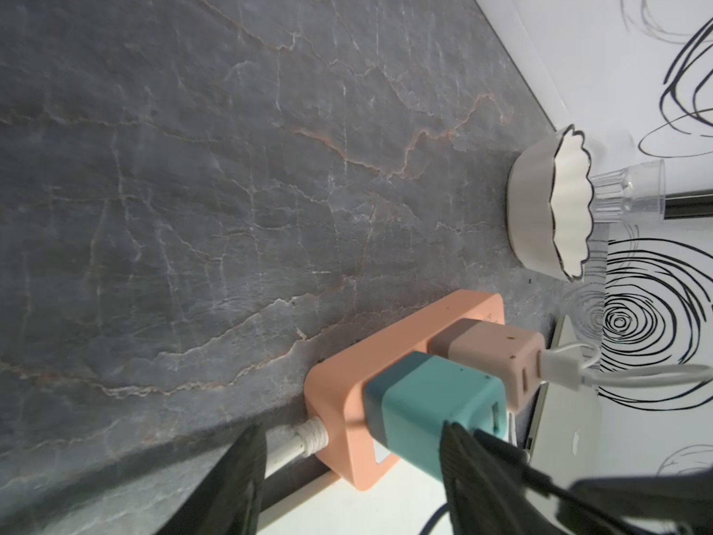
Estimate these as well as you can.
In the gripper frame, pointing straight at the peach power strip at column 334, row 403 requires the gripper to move down.
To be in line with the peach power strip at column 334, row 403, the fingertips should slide 0.8 cm left.
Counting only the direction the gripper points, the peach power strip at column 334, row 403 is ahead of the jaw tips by 3.2 cm.
